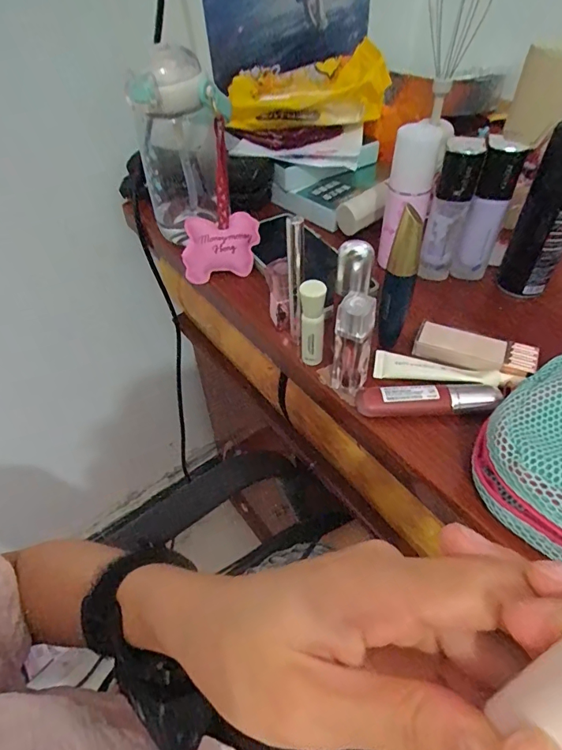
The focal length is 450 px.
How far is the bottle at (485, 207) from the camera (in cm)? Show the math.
Opposite edges: (510, 140), (463, 280)
Physical span ≈ 13.2 cm
Span in pixels = √((510 − 463)² + (280 − 140)²) = 148 px
Depth = focal length × physical span / span in pixels = 450 × 13.2 / 148 = 40.1 cm
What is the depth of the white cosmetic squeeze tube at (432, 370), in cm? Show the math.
Opposite edges: (374, 361), (504, 384)
Physical span ≈ 10.3 cm
Span in pixels = √((504 − 374)² + (384 − 361)²) = 132 px
Depth = focal length × physical span / span in pixels = 450 × 10.3 / 132 = 35.1 cm
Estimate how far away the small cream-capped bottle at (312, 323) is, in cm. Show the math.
Opposite edges: (312, 279), (312, 366)
Physical span ≈ 6.6 cm
Span in pixels = 366 − 279 = 87 px
Depth = focal length × physical span / span in pixels = 450 × 6.6 / 87 = 34.1 cm
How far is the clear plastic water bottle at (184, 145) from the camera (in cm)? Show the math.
Opposite edges: (166, 43), (206, 218)
Physical span ≈ 17.7 cm
Span in pixels = √((206 − 166)² + (218 − 43)²) = 180 px
Depth = focal length × physical span / span in pixels = 450 × 17.7 / 180 = 44.2 cm
